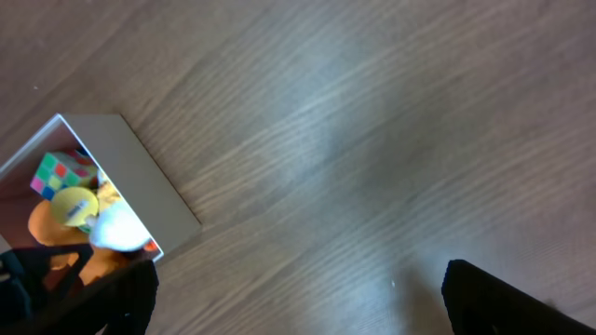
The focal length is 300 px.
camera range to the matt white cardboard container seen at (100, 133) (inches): 14.0
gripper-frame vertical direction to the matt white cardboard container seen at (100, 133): down
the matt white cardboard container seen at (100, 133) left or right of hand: left
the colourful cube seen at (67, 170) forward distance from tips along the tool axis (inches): 10.4
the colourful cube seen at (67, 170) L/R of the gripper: left
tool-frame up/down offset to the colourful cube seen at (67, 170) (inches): 3.5 down
